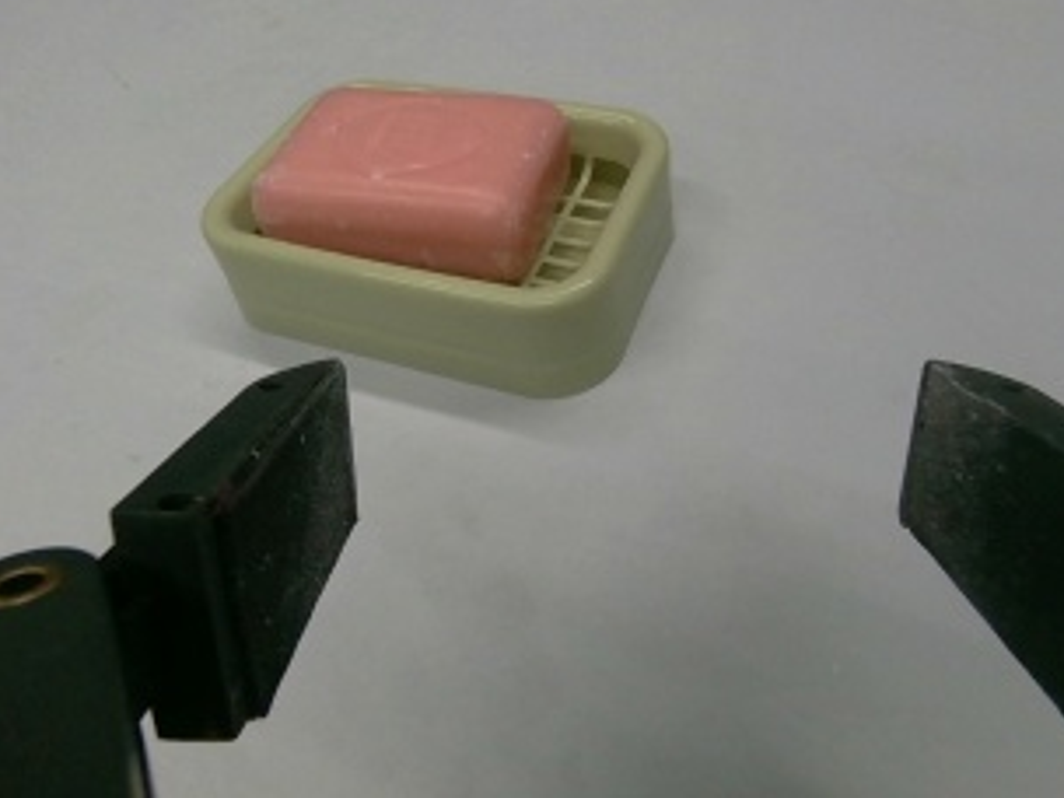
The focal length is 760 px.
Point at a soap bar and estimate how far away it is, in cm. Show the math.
Location: (414, 176)
Endpoints: (281, 147), (557, 198)
Apparent span = sqrt((557 - 281)^2 + (198 - 147)^2) = 281 px
Real span: about 7.6 cm
Distance = focal length * real span / apparent span = 760 * 7.6 / 281 = 20.6 cm
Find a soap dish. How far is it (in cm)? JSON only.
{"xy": [526, 337], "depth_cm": 18.5}
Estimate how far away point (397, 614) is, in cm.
16.7
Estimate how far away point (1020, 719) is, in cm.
14.3
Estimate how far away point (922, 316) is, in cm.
20.5
